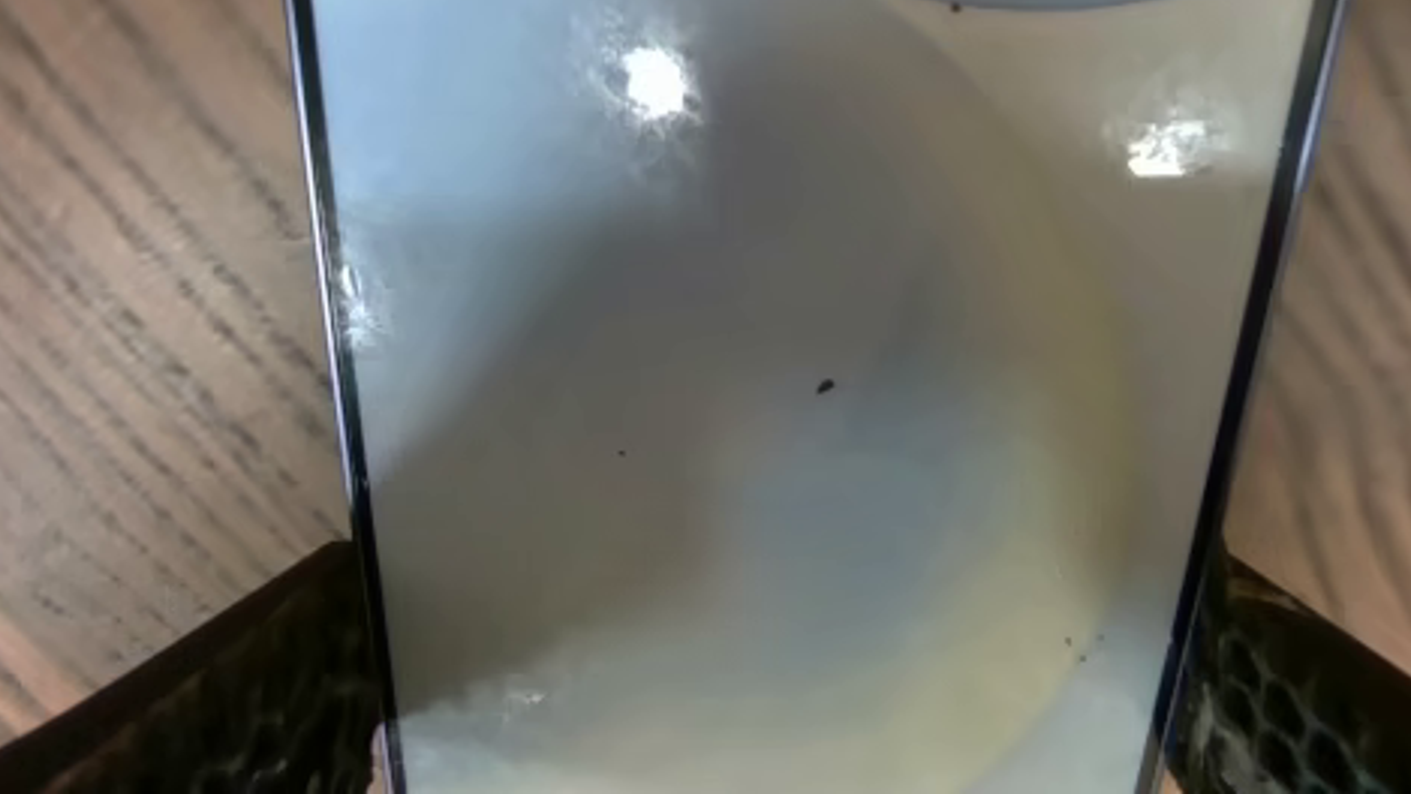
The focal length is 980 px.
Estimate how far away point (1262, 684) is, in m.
0.077
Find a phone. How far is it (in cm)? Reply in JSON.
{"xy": [813, 7], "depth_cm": 7.0}
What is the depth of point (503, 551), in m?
0.085
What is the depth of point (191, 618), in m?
0.109
